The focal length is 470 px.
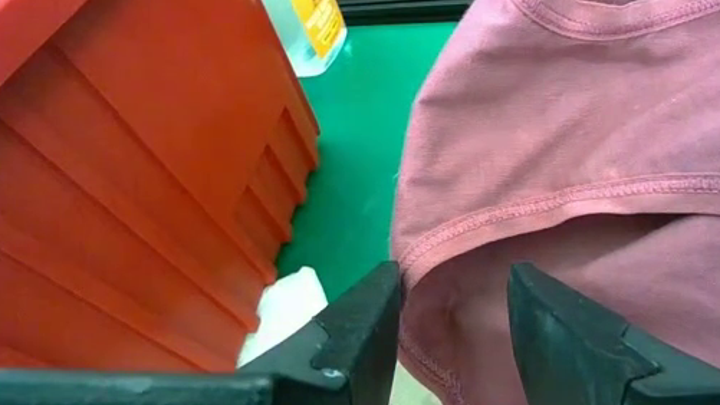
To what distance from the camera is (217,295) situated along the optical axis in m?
0.245

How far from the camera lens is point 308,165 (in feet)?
1.131

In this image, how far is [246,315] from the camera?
268 mm

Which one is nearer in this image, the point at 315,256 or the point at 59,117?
the point at 59,117

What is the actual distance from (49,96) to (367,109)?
0.257 m

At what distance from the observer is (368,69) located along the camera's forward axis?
1.388 ft

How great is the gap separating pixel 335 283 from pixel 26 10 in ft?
0.650

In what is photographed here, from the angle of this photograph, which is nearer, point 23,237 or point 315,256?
point 23,237

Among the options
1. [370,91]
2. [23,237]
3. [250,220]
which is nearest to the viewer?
[23,237]

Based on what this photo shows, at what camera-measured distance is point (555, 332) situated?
0.076 m

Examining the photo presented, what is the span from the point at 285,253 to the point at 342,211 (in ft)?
0.156

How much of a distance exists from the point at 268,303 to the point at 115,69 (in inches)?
6.15

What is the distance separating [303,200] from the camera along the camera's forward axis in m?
0.335

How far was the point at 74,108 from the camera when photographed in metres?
0.165

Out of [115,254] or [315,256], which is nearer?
[115,254]

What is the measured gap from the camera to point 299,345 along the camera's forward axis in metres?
0.068

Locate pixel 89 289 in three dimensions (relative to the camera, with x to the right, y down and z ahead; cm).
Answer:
(-9.7, 3.2, 17.6)

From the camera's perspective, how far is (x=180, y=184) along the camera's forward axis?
0.713ft

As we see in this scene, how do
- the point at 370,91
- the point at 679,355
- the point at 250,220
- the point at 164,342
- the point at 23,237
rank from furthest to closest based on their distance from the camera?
the point at 370,91 > the point at 250,220 > the point at 164,342 > the point at 23,237 > the point at 679,355

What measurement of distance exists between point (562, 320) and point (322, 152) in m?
0.309

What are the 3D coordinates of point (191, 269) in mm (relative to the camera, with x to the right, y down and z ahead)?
(-79, 32, 227)

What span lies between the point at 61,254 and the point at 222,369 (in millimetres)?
114

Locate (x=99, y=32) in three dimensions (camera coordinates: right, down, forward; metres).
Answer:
(-0.091, -0.060, 0.171)
